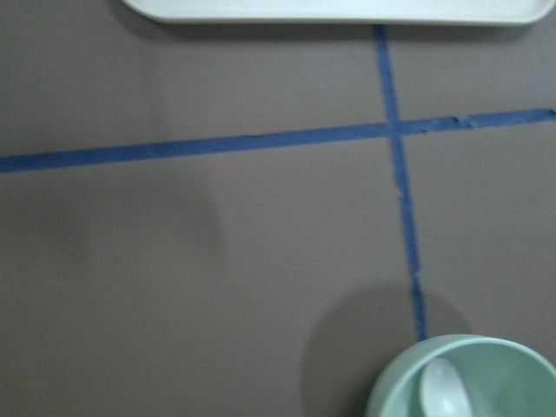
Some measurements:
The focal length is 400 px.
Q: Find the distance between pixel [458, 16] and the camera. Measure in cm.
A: 28.3 centimeters
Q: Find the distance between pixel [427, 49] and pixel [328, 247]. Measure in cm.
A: 15.8 centimeters
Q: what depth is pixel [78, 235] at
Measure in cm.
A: 25.5 centimeters
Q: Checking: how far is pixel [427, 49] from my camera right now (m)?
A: 0.289 meters
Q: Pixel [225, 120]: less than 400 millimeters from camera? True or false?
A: True
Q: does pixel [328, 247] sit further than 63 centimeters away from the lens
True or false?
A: False
